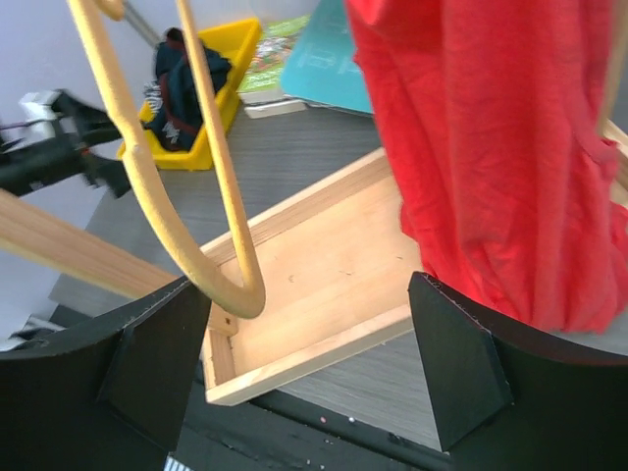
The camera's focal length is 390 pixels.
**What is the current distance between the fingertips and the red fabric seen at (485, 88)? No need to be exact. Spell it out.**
fifteen centimetres

